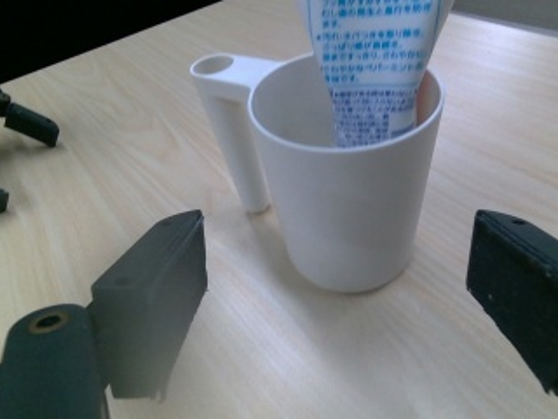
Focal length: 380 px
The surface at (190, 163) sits 0.295 m from the camera.
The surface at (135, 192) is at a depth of 0.282 m.
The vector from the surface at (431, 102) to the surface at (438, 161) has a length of 0.120 m.
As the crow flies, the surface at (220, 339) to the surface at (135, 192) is 0.142 m.
